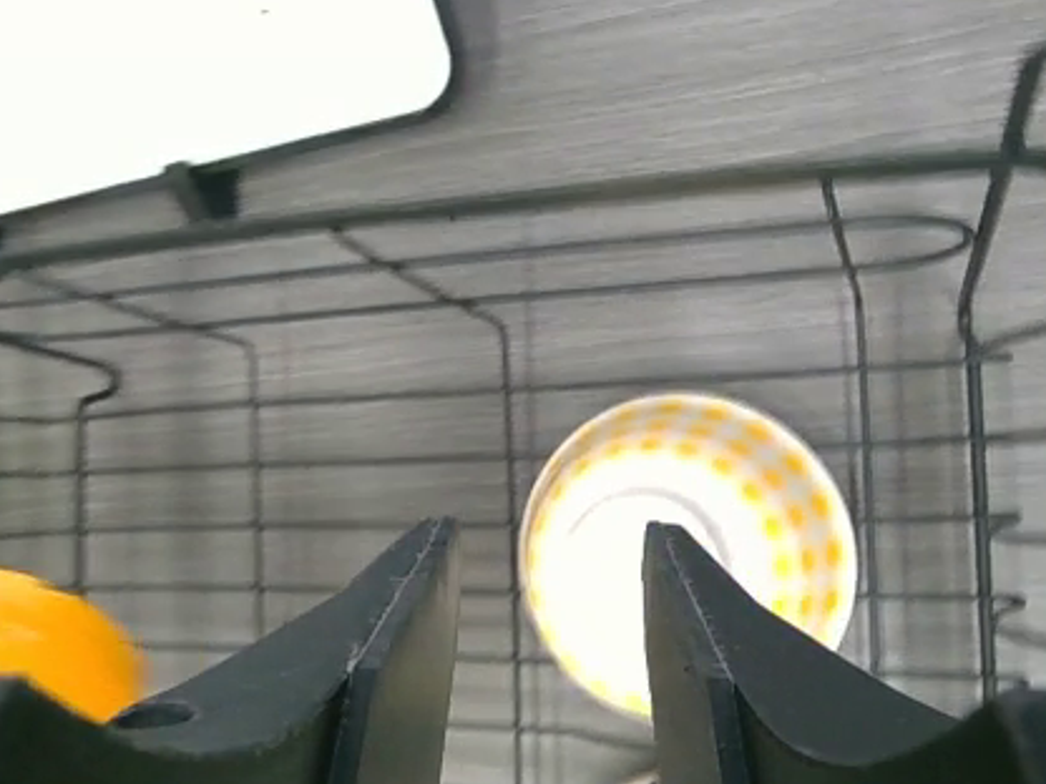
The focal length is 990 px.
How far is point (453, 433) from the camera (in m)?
0.412
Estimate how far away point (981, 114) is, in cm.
34.9
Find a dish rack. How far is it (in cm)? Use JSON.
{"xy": [204, 400], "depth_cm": 45.3}
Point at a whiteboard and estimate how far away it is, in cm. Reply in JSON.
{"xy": [21, 11], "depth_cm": 40.0}
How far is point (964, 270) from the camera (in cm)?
35.0
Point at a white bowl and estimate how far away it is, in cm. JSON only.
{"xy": [702, 463], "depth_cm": 31.6}
